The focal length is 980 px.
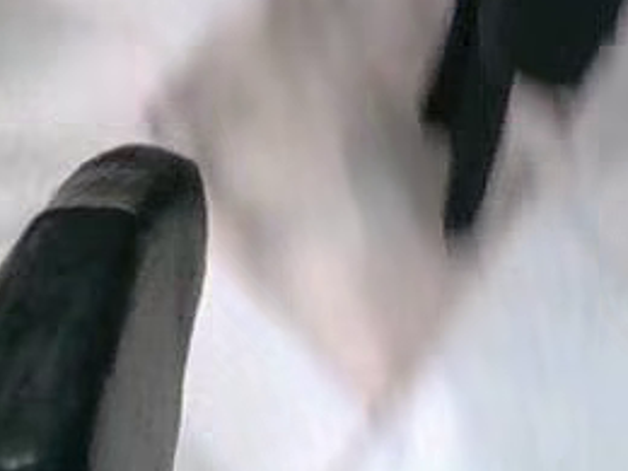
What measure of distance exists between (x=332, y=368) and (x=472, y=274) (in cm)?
13.8

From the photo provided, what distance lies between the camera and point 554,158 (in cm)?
83.5

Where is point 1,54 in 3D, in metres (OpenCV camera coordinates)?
(-0.283, -0.165, 0.863)

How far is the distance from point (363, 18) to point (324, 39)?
0.042 metres

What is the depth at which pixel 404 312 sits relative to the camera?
793 millimetres

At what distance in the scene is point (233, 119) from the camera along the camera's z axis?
847 mm

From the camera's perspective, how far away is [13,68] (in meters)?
0.859

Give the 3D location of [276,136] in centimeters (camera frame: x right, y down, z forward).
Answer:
(-3.3, -8.8, 84.3)

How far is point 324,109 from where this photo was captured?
850mm

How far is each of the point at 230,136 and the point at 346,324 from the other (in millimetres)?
192

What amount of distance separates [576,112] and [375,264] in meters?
0.224

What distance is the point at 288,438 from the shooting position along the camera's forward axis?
0.758 m

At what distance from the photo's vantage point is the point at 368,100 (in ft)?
2.799

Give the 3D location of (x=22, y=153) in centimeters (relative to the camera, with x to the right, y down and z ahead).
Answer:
(-25.2, -7.3, 83.5)

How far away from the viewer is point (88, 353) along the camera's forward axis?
6.2 cm

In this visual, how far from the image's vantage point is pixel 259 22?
0.875 metres

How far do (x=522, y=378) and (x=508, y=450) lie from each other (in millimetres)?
57

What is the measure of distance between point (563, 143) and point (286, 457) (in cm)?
35.1
